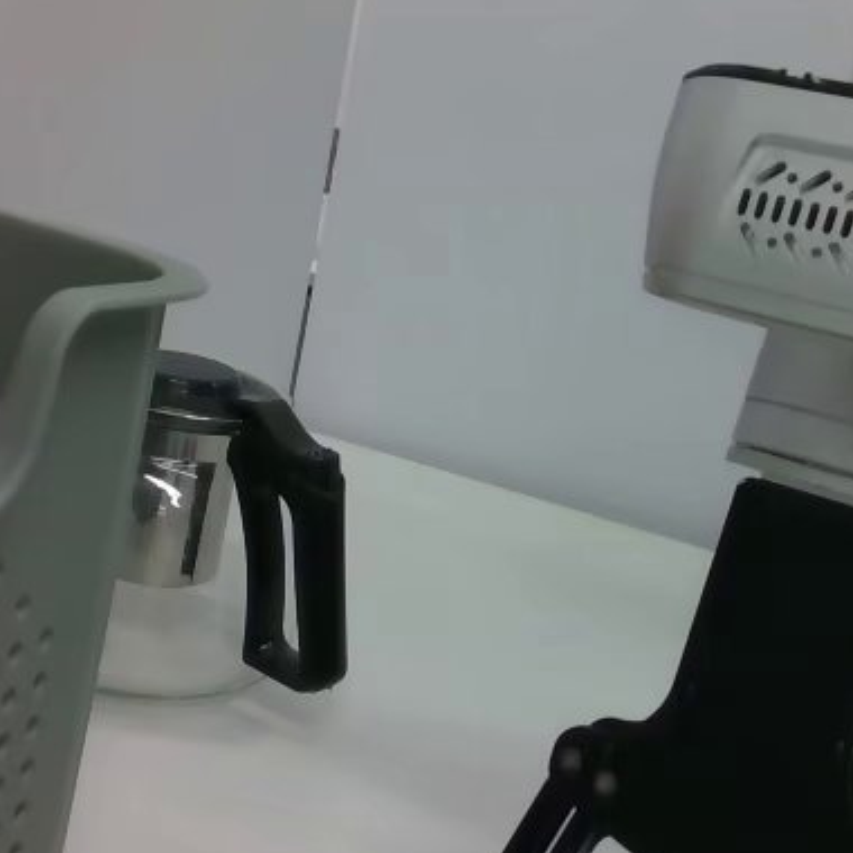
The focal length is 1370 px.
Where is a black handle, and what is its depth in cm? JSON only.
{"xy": [277, 461], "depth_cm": 49.1}
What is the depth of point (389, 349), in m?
0.934
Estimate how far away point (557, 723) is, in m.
0.577
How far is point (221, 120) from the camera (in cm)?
78.4
